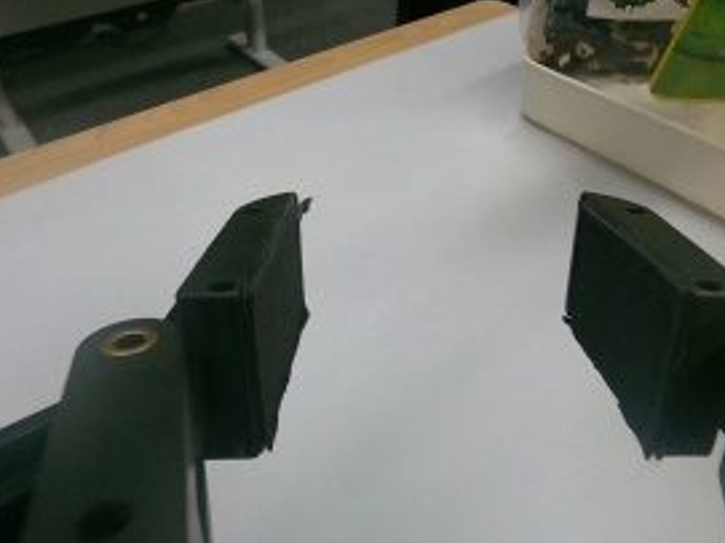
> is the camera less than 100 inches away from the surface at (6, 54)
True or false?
true
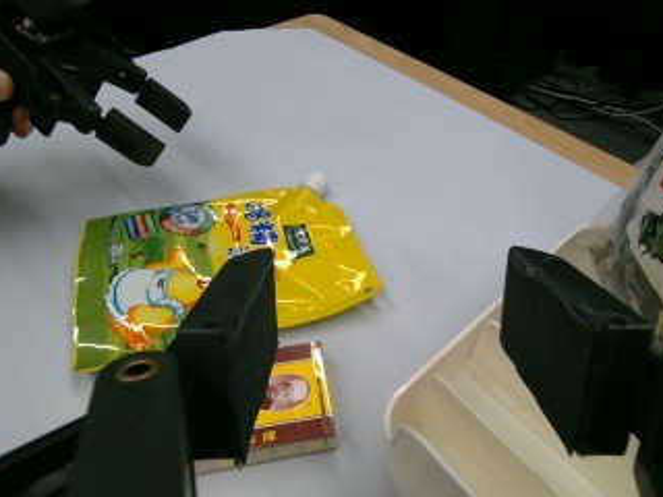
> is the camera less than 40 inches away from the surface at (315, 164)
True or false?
true
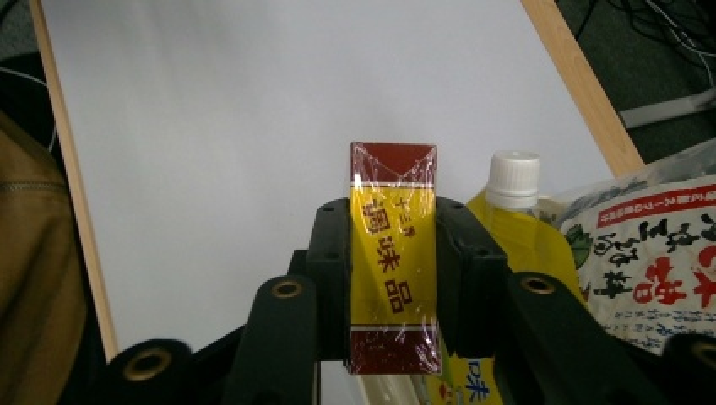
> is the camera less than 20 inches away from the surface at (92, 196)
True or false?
true
